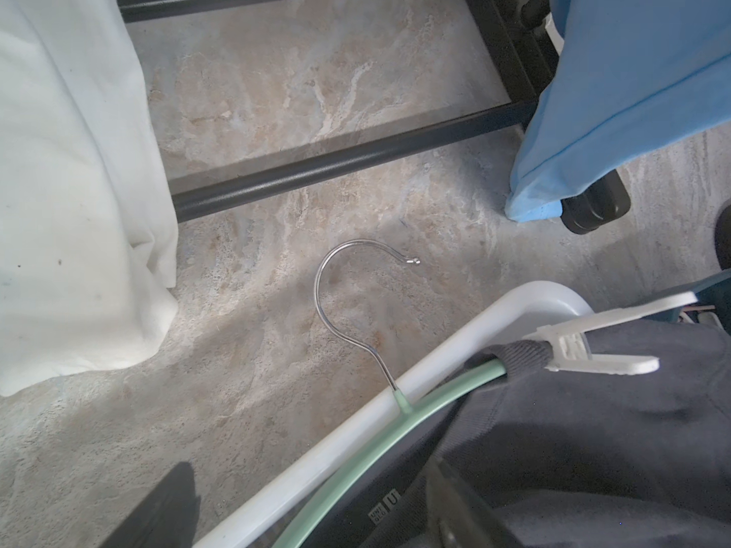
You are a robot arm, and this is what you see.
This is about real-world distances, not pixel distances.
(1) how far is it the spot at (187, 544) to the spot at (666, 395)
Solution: 9.6 inches
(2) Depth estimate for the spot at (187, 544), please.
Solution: 3.1 inches
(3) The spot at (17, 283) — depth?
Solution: 6.2 inches
